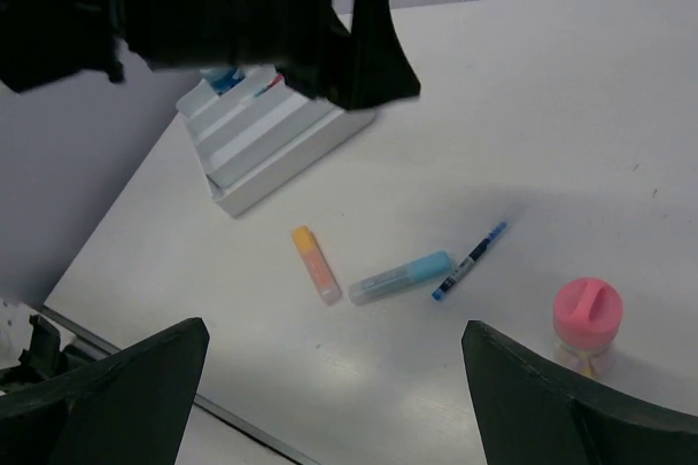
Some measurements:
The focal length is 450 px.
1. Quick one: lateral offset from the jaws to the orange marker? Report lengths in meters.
left: 0.039 m
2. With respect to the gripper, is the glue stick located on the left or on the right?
right
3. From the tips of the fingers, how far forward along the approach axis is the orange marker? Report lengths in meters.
0.286 m
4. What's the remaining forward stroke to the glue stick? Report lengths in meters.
0.079 m
